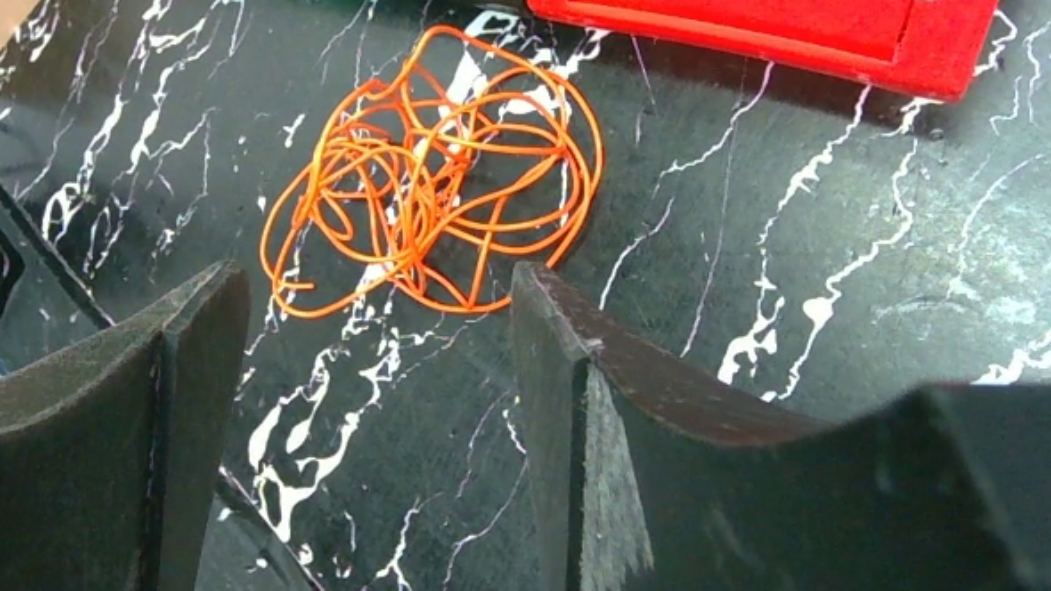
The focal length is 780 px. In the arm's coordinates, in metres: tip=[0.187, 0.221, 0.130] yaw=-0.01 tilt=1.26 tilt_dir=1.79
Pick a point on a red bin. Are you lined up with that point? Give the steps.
Red bin: pixel (882, 24)
Spot straight below the gripper: (600, 336)
Error right in the image ≈ 0.091 m
Error up in the image ≈ 0.062 m
Image right, in the arm's axes = (cos(yaw), sin(yaw)) = (cos(-0.01), sin(-0.01)) = (1.000, -0.010)
Image up, in the arm's axes = (-sin(yaw), cos(yaw)) = (0.010, 1.000)
Move = error right × image right + error up × image up = 0.091 × (1.000, -0.010) + 0.062 × (0.010, 1.000) = (0.092, 0.061) m
New position = tip + move = (0.187, 0.221) + (0.092, 0.061) = (0.279, 0.282) m
Length of the move = √(0.092² + 0.061²) = 0.110 m
Lined up (within 0.02 m)? 0.110 ≥ 0.02, so no
